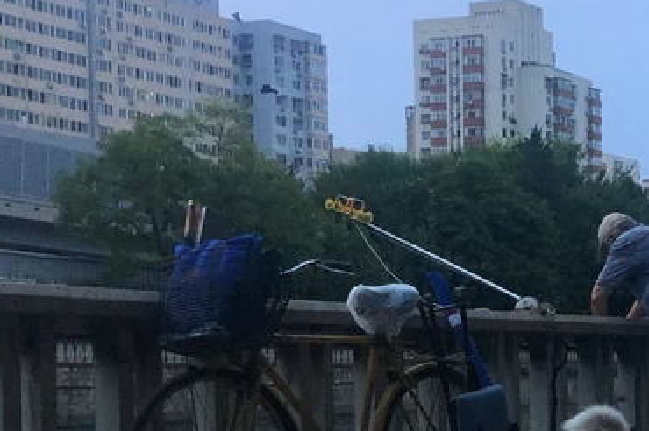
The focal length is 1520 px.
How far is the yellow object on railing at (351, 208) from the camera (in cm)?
747.3
